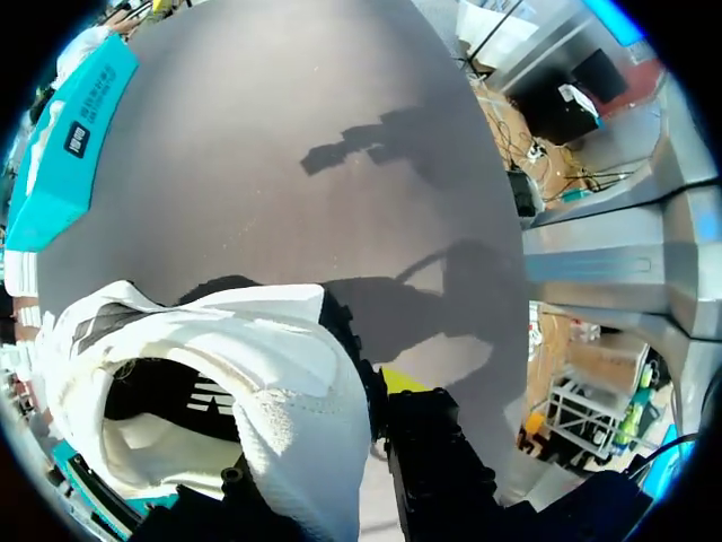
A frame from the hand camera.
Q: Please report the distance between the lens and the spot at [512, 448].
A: 28.9 cm.
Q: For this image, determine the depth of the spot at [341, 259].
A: 23.9 cm.
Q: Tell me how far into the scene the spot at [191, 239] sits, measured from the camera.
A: 21.1 cm.
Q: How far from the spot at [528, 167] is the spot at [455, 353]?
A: 164.5 cm.
